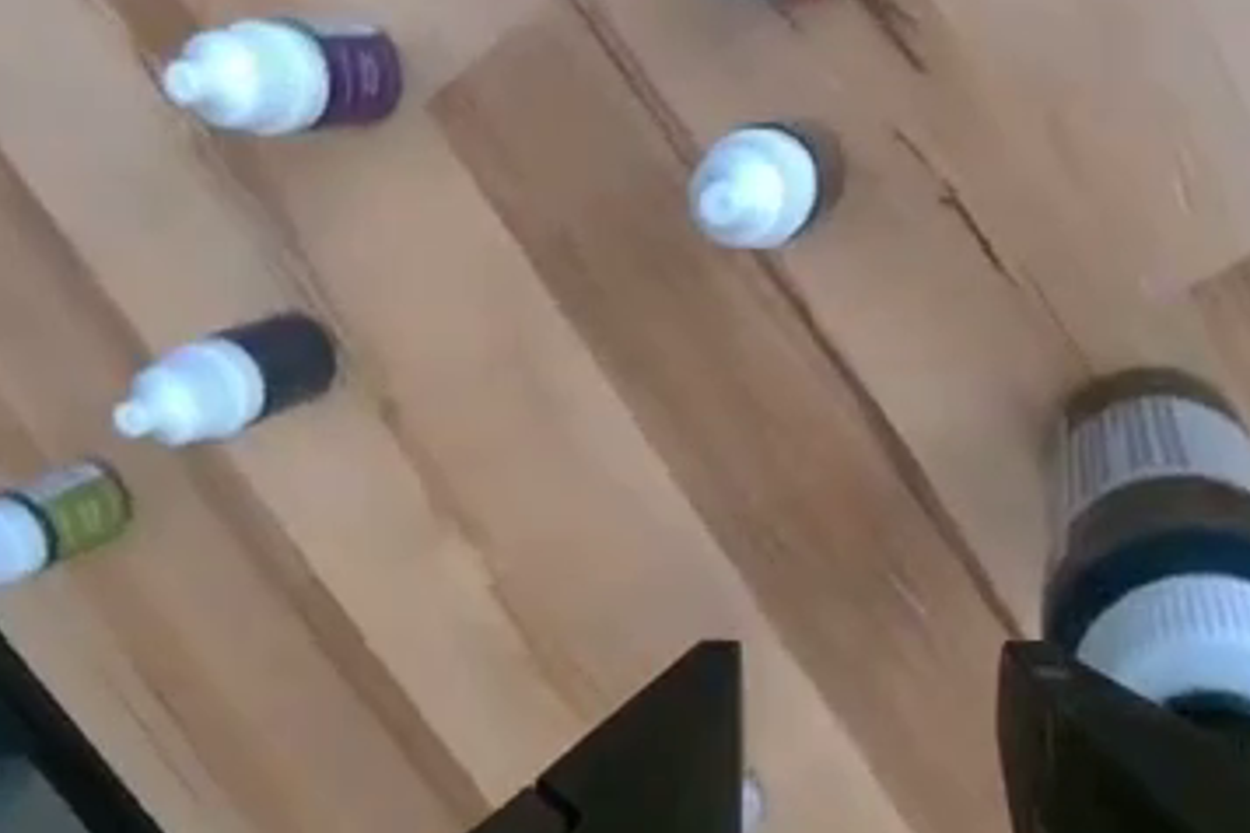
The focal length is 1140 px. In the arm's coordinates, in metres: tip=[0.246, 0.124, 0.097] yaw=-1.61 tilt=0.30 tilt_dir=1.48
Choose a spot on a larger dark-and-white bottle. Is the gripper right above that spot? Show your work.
Larger dark-and-white bottle: pixel (1199, 572)
Where the gripper would land: (1004, 398)
Offset right in the image ≈ 0.030 m
Offset up in the image ≈ 0.002 m
Image right, in the arm's axes = (cos(yaw), sin(yaw)) = (cos(-1.61), sin(-1.61)) = (-0.039, -0.999)
Image up, in the arm's axes = (-sin(yaw), cos(yaw)) = (0.999, -0.039)
Move = offset right × image right + offset up × image up = 0.030 × (-0.039, -0.999) + 0.002 × (0.999, -0.039) = (0.001, -0.030) m
New position = tip + move = (0.246, 0.124) + (0.001, -0.030) = (0.247, 0.094) m
Length of the move = √(0.001² + (-0.030)²) = 0.030 m
Lined up (within 0.02 m)? 0.030 ≥ 0.02, so no
